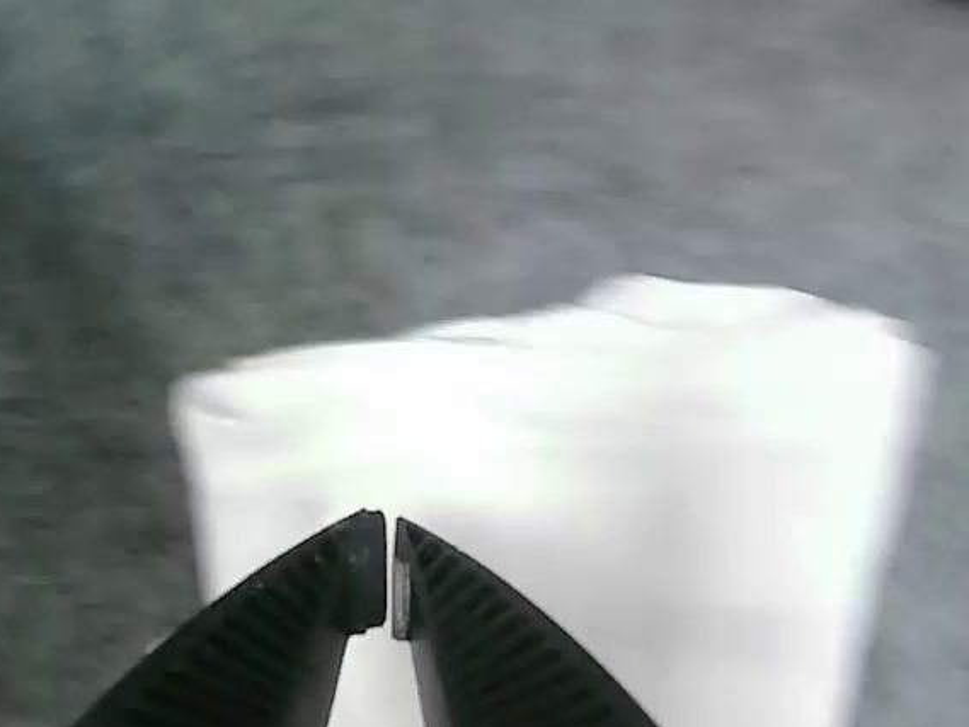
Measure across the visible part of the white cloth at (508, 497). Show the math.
True size ≈ 17.6 cm
Edge pixels: (177, 427), (880, 577)
Size in the image = √((880 − 177)² + (577 − 427)²) = 719 px
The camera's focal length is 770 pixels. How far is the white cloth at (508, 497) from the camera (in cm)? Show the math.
Depth = focal length × true size / size in the image = 770 × 17.6 / 719 = 18.8 cm
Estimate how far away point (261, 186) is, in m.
0.153
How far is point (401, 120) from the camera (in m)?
0.155
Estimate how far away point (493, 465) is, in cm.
17.4
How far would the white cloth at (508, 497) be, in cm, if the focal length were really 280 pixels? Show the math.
Depth = focal length × true size / size in the image = 280 × 17.6 / 719 = 6.9 cm
